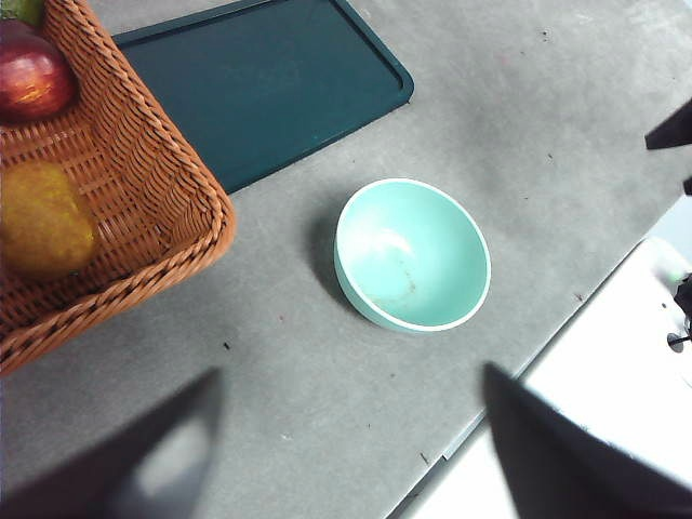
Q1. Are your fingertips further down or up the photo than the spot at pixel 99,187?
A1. In the photo, the fingertips appear further down.

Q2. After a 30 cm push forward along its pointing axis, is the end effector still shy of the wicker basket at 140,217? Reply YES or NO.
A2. NO

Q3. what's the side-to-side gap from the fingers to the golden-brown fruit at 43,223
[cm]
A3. 17 cm to the left or so.

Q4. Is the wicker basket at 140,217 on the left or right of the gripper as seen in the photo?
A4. From what I can see, left.

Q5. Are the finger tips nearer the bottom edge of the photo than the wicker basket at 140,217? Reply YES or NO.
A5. YES.

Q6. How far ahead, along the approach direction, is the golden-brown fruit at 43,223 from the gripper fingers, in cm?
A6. 16 cm from the fingertips.

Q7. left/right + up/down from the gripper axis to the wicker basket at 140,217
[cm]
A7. It's 15 cm to the left and 2 cm down in the gripper's frame.

